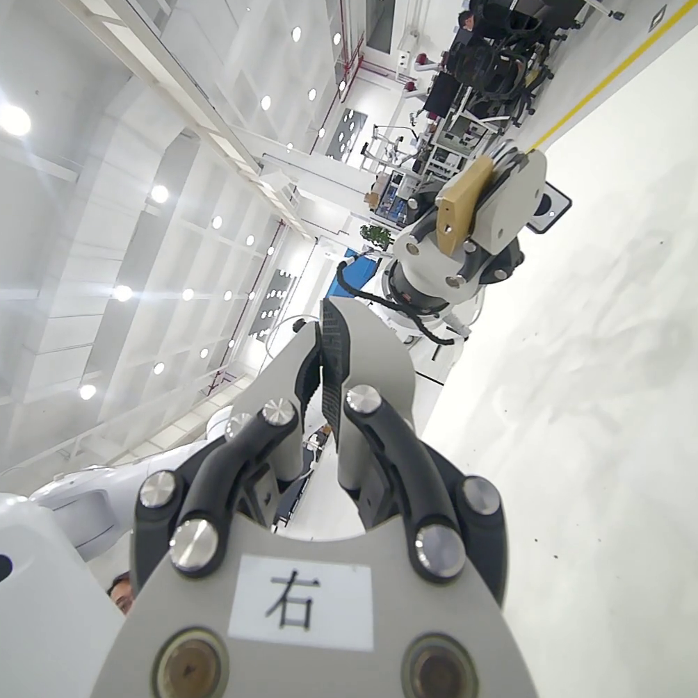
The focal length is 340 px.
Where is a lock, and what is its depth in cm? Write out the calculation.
Pixel: (461, 204)
Edges: (440, 248), (474, 161)
Size in pixels = sqrt((474 - 440)^2 + (248 - 161)^2) = 93 px
Physical size: about 4.7 cm
Depth = focal length * physical size / size in pixels = 340 * 4.7 / 93 = 17.2 cm
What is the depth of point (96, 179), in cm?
304.9
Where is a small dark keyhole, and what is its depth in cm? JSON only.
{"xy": [447, 227], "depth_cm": 18.0}
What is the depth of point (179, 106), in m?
3.416
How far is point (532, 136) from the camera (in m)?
2.966
